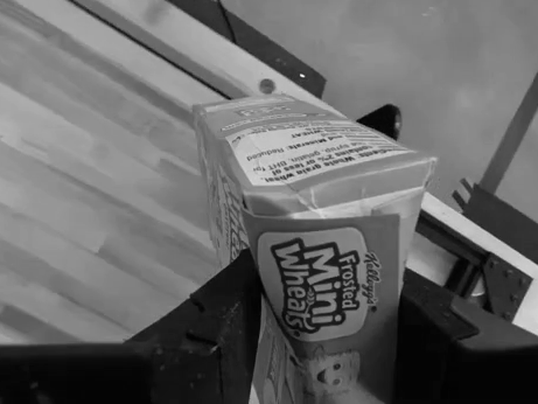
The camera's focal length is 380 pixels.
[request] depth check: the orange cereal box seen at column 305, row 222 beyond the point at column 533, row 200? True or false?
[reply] false
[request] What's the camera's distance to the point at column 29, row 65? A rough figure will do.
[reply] Around 197 mm.
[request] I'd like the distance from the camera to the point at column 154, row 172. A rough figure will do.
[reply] Its depth is about 206 mm.
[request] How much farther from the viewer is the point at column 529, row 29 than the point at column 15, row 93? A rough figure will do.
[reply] By about 1132 mm.
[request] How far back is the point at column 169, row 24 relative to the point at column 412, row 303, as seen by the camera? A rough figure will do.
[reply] It's 135 mm deeper.
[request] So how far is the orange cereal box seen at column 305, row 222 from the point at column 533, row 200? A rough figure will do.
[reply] Best guess: 1572 mm.
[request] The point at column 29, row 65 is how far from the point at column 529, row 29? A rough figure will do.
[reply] About 1650 mm, straight-line.
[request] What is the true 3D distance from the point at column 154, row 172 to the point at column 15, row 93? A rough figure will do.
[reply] approx 80 mm
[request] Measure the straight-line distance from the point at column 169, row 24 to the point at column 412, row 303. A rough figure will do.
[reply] Around 197 mm, point to point.
